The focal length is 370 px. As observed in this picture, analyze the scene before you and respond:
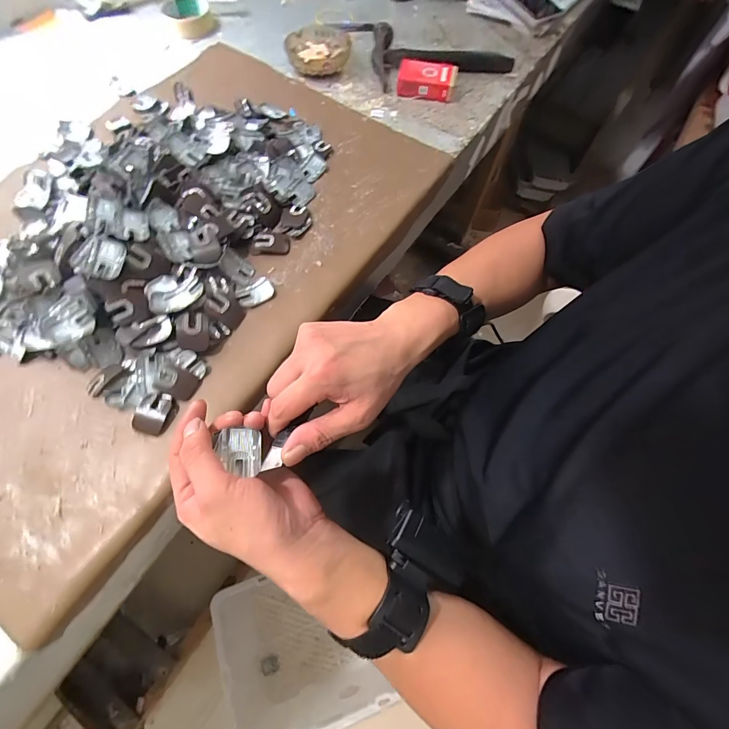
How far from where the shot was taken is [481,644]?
0.262m

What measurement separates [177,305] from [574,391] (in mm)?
369

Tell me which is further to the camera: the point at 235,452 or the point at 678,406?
the point at 235,452

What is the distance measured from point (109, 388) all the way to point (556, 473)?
400mm

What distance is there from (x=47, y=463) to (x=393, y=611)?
33.3cm

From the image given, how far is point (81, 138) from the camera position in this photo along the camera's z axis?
535mm

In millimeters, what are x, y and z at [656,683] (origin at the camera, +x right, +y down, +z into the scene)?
(139, 152, 175)

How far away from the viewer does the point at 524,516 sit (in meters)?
0.289

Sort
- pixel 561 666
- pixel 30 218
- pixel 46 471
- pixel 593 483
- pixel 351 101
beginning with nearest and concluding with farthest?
1. pixel 593 483
2. pixel 561 666
3. pixel 46 471
4. pixel 30 218
5. pixel 351 101

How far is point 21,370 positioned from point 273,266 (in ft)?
0.908

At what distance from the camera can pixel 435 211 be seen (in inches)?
22.79

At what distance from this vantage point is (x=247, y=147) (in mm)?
475

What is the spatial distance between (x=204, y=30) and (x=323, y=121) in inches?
14.07

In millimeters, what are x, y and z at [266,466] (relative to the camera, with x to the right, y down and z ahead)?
(-71, 74, 266)

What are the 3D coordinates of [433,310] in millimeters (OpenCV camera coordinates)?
(60, -48, 322)

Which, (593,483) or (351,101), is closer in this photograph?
(593,483)

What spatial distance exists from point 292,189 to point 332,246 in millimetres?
101

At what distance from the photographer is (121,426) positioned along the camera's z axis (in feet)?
1.156

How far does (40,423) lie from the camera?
350mm

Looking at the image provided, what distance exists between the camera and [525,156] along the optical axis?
1.277 meters

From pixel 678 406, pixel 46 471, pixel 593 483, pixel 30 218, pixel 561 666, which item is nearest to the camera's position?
pixel 678 406

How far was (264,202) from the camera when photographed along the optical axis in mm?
447

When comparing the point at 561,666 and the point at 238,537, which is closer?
the point at 238,537
